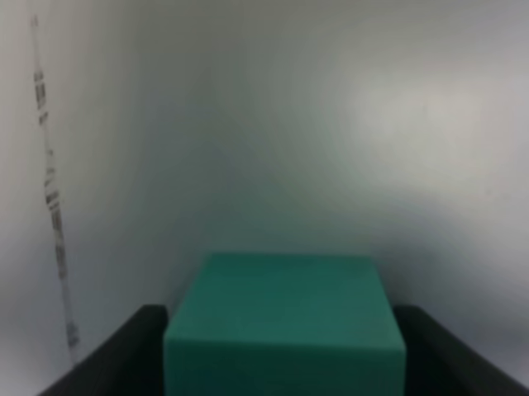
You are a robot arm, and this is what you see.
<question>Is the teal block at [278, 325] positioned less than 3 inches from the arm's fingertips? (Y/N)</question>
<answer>Y</answer>
